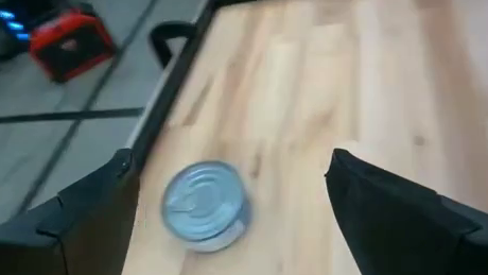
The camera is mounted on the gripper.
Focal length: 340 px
Distance from the claw tips to the can seen at (205, 202) is estimated at 24.0 centimetres.
